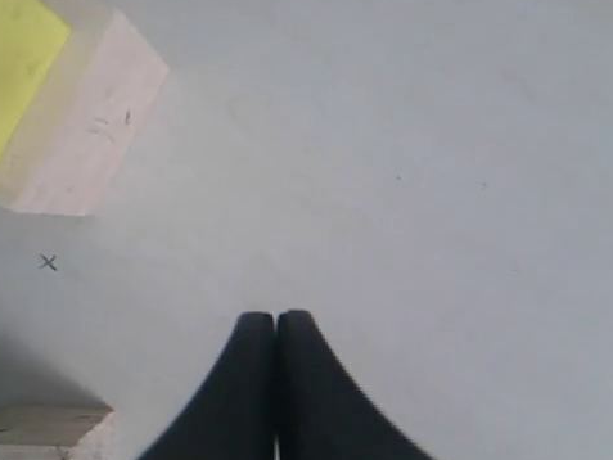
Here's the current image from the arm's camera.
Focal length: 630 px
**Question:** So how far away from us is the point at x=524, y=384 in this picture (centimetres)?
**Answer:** 28.8 cm

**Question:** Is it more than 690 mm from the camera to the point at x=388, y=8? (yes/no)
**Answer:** no

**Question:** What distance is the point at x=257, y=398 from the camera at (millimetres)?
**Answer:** 87 mm

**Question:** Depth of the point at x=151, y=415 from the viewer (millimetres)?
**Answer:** 292 mm

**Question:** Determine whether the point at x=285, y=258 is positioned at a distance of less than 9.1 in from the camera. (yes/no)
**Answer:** no

